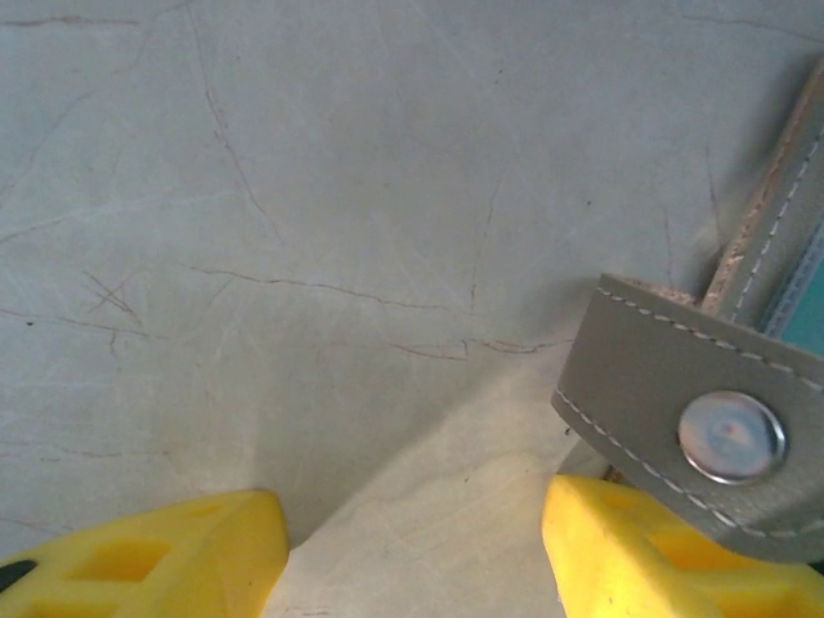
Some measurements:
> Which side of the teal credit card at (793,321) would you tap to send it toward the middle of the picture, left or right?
Right.
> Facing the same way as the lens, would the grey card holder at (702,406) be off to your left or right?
Right.
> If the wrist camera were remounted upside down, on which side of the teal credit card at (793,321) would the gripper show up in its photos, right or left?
Right.
